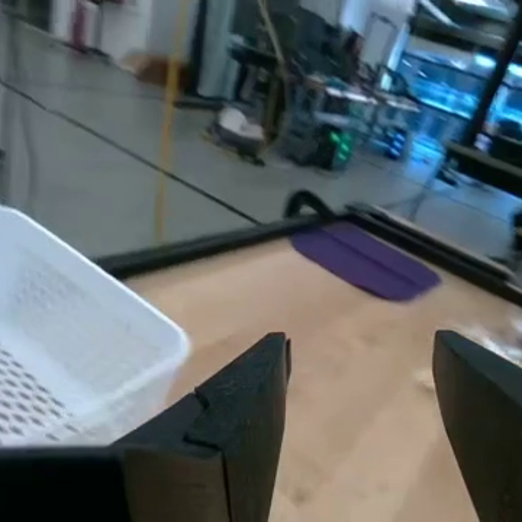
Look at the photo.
Measured along the approach axis, the fingertips are short of the white perforated basket at (12, 353) by 17 cm.
With respect to the gripper tips, the lateral displacement of the white perforated basket at (12, 353) is 21 cm to the left.
